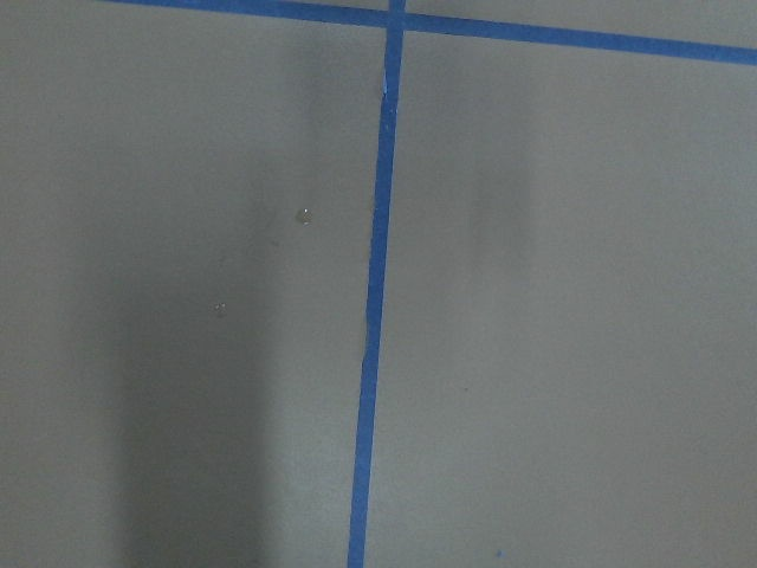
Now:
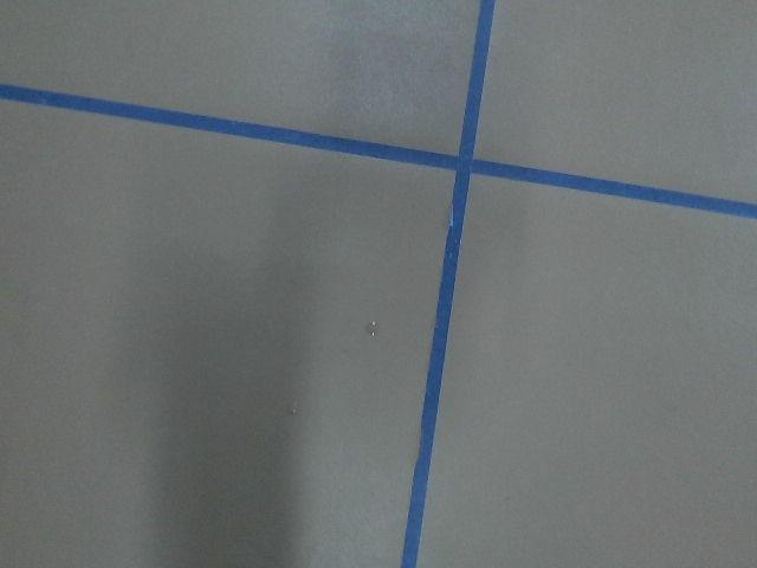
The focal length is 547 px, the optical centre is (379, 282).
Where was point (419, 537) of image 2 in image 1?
[372, 437]
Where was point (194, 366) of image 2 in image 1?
[109, 270]
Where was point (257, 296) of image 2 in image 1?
[171, 188]
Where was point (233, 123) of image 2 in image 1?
out of view
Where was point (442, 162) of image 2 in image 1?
[371, 19]
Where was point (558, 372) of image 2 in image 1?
[515, 250]
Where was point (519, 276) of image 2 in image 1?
[466, 146]
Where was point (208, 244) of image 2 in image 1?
[110, 132]
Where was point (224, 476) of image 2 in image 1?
[154, 387]
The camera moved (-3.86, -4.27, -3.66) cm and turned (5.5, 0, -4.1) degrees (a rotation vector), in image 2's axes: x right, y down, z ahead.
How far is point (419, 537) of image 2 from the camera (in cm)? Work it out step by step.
Same point in image 1: (372, 437)
Lens distortion: small
Corrected for the turn = (372, 437) rotated by (-5.5, 0, 4.1) degrees = (358, 495)
Shift in x = 358 - 419 = -61 px
Pixels from centre = 358 - 379 = -21 px
Depth = (focal length · move right - pixels from centre · move ahead) / shift = (547 · (-3.86) - (-21) · (-3.66)) / (-61) = (-2111.42 - 76.86) / (-61) = -2188.28 / (-61) = 35.9 cm
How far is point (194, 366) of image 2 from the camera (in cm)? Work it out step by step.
Same point in image 1: (109, 270)
Lens distortion: small
Corrected for the turn = (109, 270) rotated by (-5.5, 0, 4.1) degrees = (108, 303)
Shift in x = 108 - 194 = -86 px
Pixels from centre = 108 - 379 = -271 px
Depth = (focal length · move right - pixels from centre · move ahead) / shift = (547 · (-3.86) - (-271) · (-3.66)) / (-86) = (-2111.42 - 991.86) / (-86) = -3103.28 / (-86) = 36.1 cm
